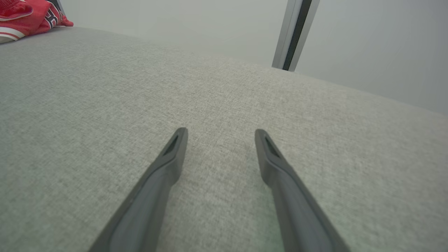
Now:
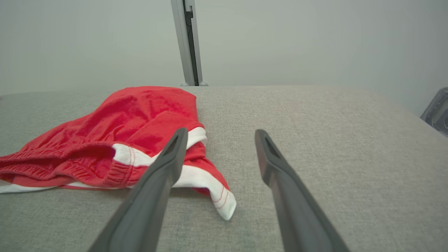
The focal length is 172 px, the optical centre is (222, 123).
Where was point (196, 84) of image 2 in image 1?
[283, 73]
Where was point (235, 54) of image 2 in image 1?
[358, 47]
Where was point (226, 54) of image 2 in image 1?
[346, 44]
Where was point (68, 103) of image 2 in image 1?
[139, 52]
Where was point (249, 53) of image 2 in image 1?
[379, 51]
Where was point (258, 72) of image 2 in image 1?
[378, 82]
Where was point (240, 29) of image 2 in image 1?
[383, 15]
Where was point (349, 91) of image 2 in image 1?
out of view
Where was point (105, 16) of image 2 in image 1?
out of view
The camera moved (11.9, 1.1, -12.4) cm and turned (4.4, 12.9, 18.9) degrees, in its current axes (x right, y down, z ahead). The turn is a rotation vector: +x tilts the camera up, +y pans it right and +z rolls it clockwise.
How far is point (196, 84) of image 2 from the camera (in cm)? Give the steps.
In image 1: (283, 73)
Lens distortion: small
Corrected for the turn = (283, 73) rotated by (-4.4, -12.9, -18.9) degrees = (226, 79)
Parallax in x = 226 - 196 = 30 px
Pixels from centre = 226 - 222 = 4 px
Depth = (focal length * move right - pixels from centre * move ahead) / parallax = (172 * 11.9 - 4 * (-12.4)) / 30 = (2046.8 - (-49.6)) / 30 = 2096.4 / 30 = 69.9 cm
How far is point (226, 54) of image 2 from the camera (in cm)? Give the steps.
In image 1: (346, 44)
Lens distortion: small
Corrected for the turn = (346, 44) rotated by (-4.4, -12.9, -18.9) degrees = (268, 42)
Parallax in x = 268 - 226 = 42 px
Pixels from centre = 268 - 222 = 46 px
Depth = (focal length * move right - pixels from centre * move ahead) / parallax = (172 * 11.9 - 46 * (-12.4)) / 42 = (2046.8 - (-570.4)) / 42 = 2617.2 / 42 = 62.3 cm
